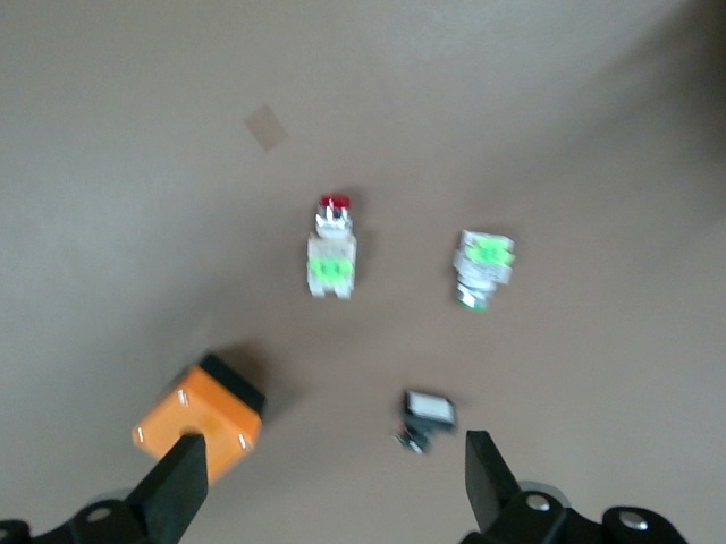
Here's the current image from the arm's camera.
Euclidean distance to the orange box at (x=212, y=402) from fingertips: 23.3 cm
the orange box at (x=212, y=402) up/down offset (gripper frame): 5.9 cm down
